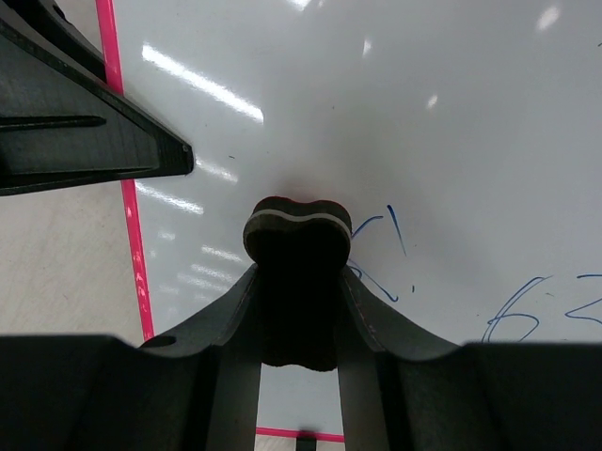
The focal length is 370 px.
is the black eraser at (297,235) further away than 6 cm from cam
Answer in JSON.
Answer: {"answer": true}
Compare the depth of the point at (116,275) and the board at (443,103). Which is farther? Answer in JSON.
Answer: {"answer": "point at (116,275)"}
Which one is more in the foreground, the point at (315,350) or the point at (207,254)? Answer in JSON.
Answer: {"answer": "point at (315,350)"}
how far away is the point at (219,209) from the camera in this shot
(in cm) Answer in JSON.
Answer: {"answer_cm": 17}
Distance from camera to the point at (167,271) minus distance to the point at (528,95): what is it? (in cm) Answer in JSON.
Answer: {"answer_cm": 4}
